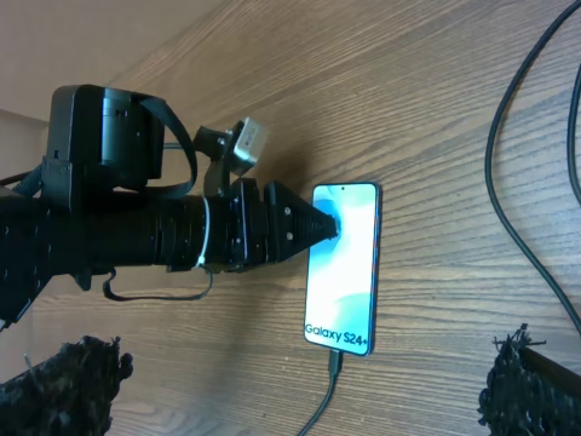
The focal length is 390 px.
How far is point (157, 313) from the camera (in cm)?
56.1
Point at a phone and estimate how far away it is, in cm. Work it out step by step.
Location: (340, 308)
Endpoints: (338, 349), (347, 184)
Apparent size = sqrt((347 - 338)^2 + (349 - 184)^2) = 165 px
Actual size: about 15.6 cm
Depth = focal length * actual size / apparent size = 390 * 15.6 / 165 = 36.9 cm
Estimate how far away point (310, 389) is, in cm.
39.4
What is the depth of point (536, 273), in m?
0.286
